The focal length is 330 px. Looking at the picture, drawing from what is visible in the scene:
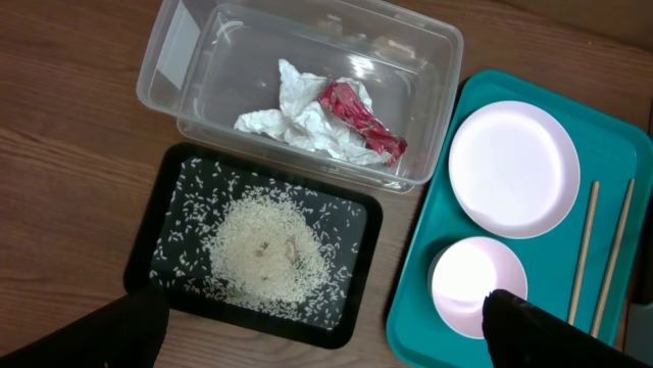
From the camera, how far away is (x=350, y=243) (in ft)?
1.42

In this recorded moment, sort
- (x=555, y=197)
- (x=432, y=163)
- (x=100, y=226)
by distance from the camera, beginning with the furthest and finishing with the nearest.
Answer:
(x=555, y=197) > (x=100, y=226) > (x=432, y=163)

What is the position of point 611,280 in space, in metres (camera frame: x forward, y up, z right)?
(0.460, -0.134, 0.398)

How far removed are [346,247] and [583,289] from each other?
340 millimetres

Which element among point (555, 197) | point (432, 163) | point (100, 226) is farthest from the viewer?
point (555, 197)

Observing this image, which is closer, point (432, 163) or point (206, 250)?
point (432, 163)

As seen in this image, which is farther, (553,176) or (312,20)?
(553,176)

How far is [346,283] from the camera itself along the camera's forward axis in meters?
0.43

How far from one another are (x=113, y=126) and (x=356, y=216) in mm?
334

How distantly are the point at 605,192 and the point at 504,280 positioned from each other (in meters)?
0.20

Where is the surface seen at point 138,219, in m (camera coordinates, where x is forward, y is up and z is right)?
(0.414, -0.043, -0.238)

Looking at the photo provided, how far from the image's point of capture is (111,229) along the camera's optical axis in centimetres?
41.0

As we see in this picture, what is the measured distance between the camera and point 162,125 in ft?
1.41

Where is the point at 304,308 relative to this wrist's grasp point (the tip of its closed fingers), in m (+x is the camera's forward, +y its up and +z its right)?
(0.325, -0.122, -0.028)

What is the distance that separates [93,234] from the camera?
0.41 m

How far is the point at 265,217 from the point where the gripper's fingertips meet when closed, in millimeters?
339

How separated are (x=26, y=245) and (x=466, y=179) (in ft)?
1.86

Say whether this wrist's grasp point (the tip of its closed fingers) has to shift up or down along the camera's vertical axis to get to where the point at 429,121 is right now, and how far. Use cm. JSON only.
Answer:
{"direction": "up", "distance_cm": 11.1}

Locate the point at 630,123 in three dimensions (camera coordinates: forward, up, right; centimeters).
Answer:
(49.2, 9.3, 45.3)

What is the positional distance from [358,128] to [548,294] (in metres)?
0.35

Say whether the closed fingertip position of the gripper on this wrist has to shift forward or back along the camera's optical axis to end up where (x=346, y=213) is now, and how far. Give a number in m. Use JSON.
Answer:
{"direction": "forward", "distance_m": 0.342}

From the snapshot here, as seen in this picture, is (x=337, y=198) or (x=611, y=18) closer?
(x=337, y=198)

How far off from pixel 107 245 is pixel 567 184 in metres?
0.62

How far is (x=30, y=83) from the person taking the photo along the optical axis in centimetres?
41.9

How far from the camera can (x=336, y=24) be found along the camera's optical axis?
0.42 meters

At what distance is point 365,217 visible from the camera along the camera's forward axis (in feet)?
1.44

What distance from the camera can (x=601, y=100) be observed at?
19.37 inches
